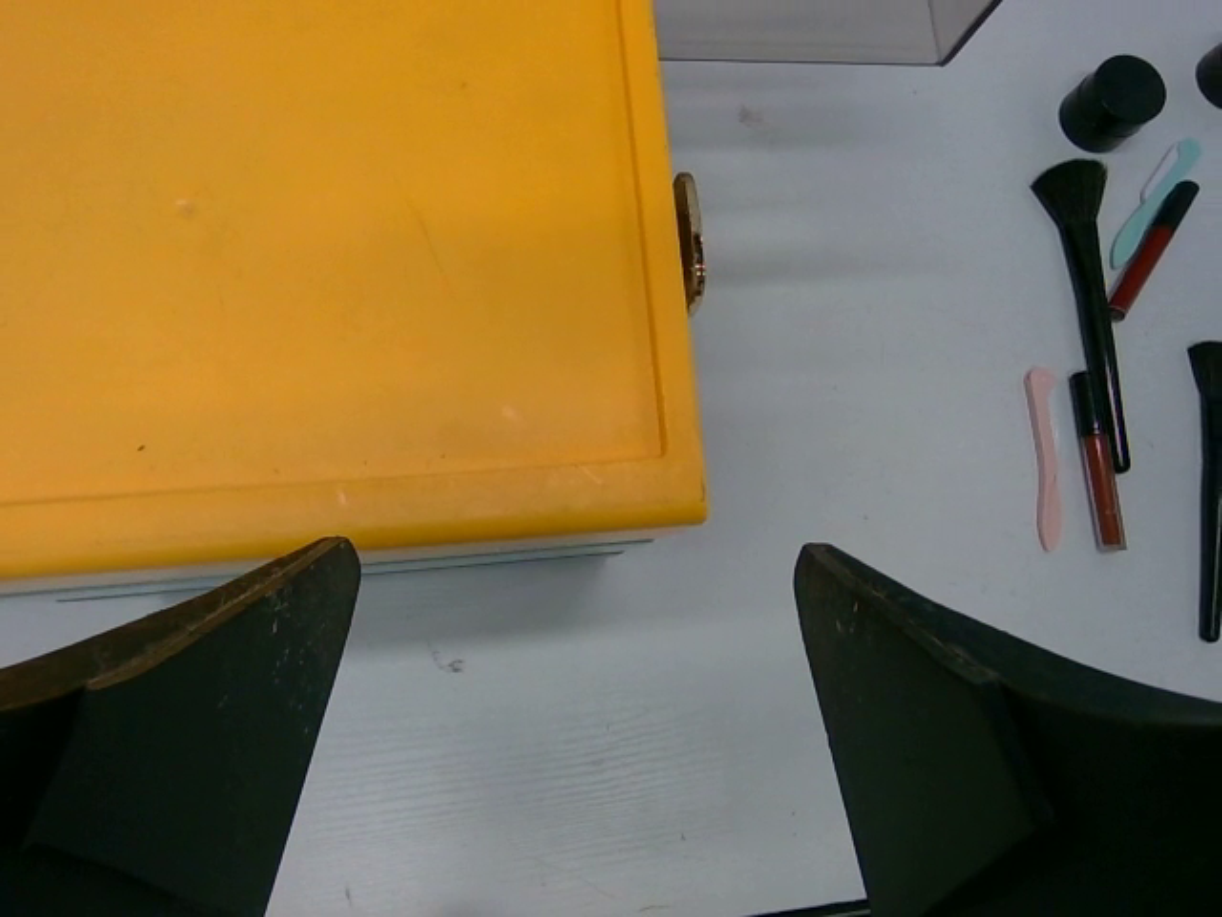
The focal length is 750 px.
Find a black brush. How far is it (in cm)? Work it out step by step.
Location: (1207, 354)
Opposite edges: (1204, 342), (1204, 639)
Apparent span = 639 - 342 = 297 px
Actual span ~ 17.3 cm
Distance = focal length * actual span / apparent span = 750 * 17.3 / 297 = 43.7 cm
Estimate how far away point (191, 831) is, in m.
0.091
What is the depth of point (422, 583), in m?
0.383
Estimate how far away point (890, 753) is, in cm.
10.3
